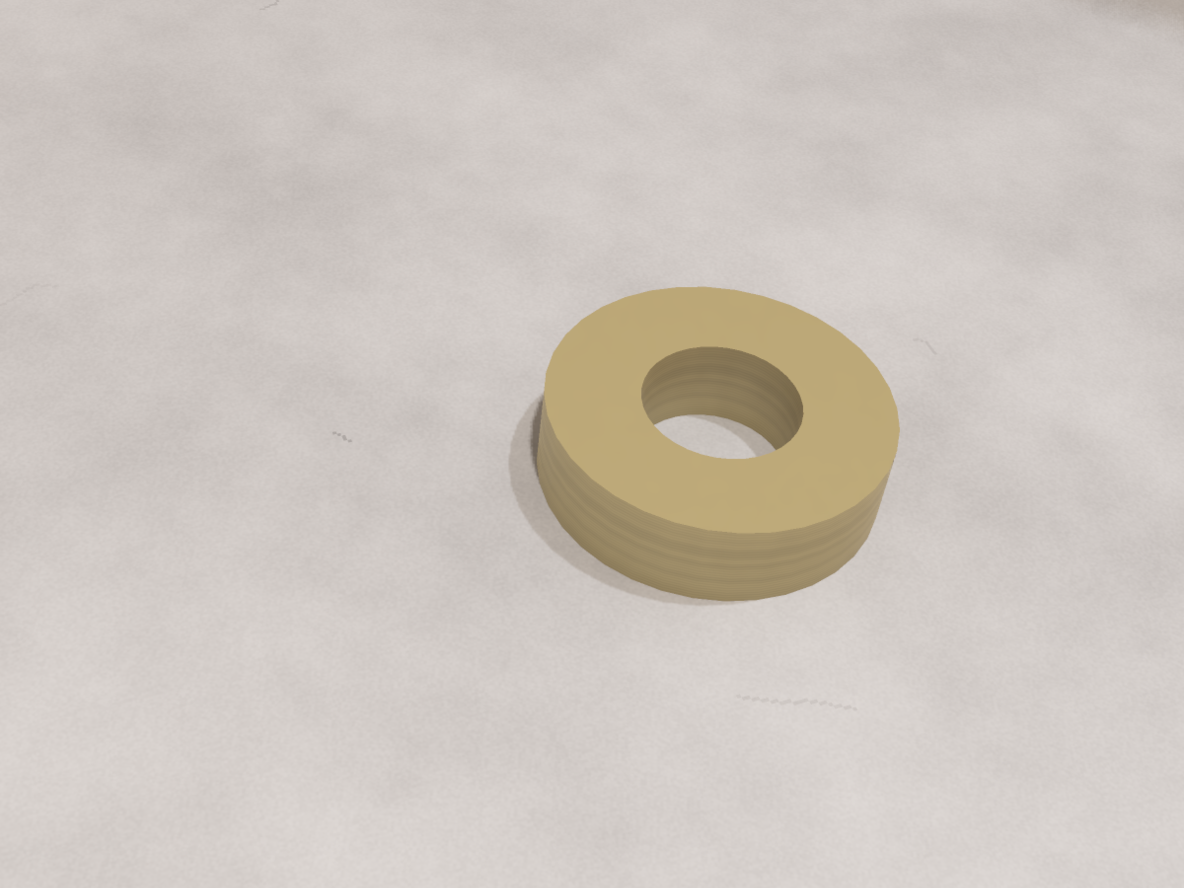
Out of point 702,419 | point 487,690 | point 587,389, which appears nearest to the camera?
point 487,690

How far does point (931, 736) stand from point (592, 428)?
0.276 feet

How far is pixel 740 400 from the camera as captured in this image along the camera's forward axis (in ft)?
1.158

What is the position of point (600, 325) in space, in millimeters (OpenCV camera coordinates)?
(2, -24, 346)

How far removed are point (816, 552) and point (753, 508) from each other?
1.6cm

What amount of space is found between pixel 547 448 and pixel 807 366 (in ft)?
0.185

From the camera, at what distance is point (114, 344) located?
1.167 feet

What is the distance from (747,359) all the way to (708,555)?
0.051m

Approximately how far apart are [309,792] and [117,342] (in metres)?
0.120

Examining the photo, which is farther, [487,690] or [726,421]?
[726,421]

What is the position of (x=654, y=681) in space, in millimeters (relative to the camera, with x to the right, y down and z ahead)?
(11, 43, 307)

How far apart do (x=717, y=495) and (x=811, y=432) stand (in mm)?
27

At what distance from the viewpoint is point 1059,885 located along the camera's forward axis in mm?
284

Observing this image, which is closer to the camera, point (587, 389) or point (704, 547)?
point (704, 547)

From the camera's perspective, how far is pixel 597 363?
33.8cm

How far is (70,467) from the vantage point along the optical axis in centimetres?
33.0

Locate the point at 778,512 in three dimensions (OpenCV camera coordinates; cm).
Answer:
(3.4, 1.3, 31.3)

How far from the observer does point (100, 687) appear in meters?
0.294

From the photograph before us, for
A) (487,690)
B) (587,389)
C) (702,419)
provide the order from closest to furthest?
(487,690) → (587,389) → (702,419)

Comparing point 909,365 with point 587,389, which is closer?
point 587,389

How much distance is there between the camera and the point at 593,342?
1.122 ft

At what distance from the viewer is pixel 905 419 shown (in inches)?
14.29

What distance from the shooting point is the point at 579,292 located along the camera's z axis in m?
0.383
